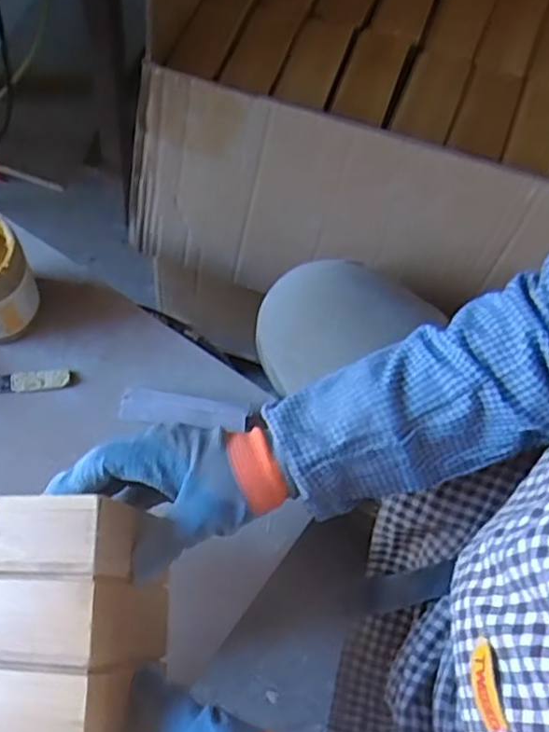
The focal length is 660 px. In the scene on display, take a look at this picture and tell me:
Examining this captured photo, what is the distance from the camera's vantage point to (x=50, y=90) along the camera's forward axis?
92.9 centimetres

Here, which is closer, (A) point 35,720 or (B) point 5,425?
(A) point 35,720

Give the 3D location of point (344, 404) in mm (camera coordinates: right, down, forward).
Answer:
(41, 26, 426)

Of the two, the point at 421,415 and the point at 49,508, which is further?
the point at 421,415

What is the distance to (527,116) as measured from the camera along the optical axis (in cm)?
71.4

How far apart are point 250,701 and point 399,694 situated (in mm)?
456

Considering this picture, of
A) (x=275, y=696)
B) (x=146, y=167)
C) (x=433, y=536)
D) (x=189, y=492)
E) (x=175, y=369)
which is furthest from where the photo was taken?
(x=275, y=696)

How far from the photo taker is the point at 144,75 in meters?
0.609

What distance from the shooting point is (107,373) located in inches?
23.67

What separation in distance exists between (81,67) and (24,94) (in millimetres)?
91

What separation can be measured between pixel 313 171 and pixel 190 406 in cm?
24.1

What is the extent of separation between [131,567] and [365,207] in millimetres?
392

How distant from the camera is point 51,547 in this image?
1.205ft

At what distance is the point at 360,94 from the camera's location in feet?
2.304

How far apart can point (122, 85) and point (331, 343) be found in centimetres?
61.6

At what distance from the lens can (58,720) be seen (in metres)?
0.332

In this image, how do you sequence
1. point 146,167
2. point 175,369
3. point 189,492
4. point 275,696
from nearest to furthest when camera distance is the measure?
1. point 189,492
2. point 175,369
3. point 146,167
4. point 275,696

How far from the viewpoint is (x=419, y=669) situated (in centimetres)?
45.6

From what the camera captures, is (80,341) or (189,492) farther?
(80,341)

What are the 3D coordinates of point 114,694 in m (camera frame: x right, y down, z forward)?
(-0.094, 0.192, 0.359)

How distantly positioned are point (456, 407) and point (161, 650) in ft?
0.835

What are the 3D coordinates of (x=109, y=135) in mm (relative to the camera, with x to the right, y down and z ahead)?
(-258, -348, 1002)

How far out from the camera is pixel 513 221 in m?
0.608
